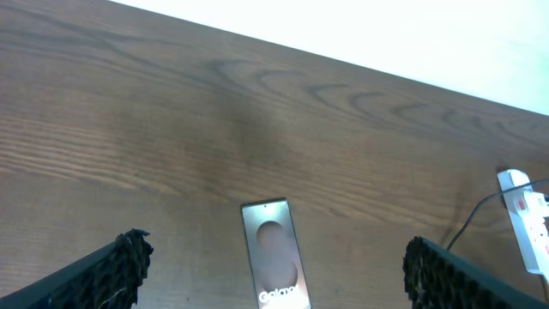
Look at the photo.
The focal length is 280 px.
Looking through the camera, point <250, 240> is about 41.3 centimetres away.
Looking through the camera, point <251, 168> is about 46.3 centimetres away.
Looking through the camera, point <304, 159> is about 49.7 centimetres away.
Looking through the camera, point <3, 105> is about 40.2 centimetres away.
Looking through the camera, point <387, 124> is about 58.2 centimetres away.
Looking through the camera, point <121, 92> is about 45.7 centimetres away.
Taking depth into account, point <387, 124> and point <304, 159> are 21.2 centimetres apart.
